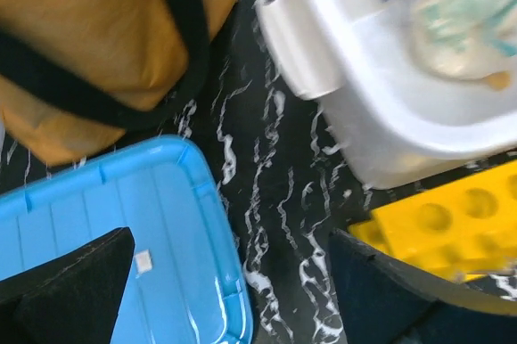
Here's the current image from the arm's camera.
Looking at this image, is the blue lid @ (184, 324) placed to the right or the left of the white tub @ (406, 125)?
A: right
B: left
B
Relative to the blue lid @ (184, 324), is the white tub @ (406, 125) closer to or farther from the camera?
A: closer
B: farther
A
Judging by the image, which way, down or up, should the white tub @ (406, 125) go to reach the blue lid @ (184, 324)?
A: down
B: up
A
